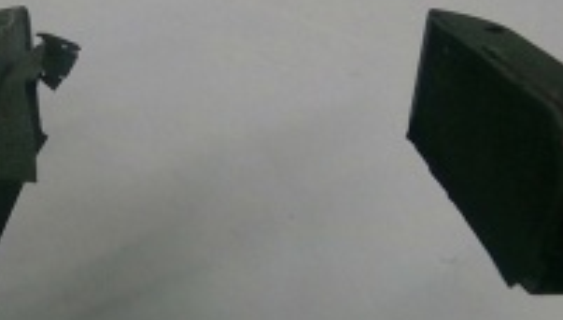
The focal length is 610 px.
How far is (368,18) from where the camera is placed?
18.5 centimetres

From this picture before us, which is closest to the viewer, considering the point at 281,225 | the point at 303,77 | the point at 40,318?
the point at 40,318

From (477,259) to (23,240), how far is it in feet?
0.332

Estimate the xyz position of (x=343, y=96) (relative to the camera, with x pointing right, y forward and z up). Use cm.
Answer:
(1.6, 16.4, 1.7)

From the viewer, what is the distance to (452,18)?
0.108 meters

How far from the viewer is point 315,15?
17.9cm

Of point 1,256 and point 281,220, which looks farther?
point 281,220

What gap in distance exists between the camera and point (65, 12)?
0.151 m

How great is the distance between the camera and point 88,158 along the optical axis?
0.432ft

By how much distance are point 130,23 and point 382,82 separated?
0.071 meters

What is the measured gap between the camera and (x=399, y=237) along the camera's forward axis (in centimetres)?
14.7

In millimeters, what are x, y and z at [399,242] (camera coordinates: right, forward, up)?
(26, 146, -18)

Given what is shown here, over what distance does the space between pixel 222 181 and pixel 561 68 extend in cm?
7.3

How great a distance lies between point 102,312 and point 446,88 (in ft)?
0.246

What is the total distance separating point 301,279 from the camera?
133 millimetres

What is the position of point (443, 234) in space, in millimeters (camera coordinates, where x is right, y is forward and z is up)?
(37, 151, -17)

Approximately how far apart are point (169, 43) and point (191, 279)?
0.209ft

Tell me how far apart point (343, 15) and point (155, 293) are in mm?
102

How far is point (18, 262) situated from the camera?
0.115m

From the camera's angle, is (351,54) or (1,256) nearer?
(1,256)

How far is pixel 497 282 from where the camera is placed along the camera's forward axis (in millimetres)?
149

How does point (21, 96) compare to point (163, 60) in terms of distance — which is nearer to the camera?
point (21, 96)

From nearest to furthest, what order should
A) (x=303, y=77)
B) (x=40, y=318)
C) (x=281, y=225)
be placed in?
(x=40, y=318)
(x=281, y=225)
(x=303, y=77)
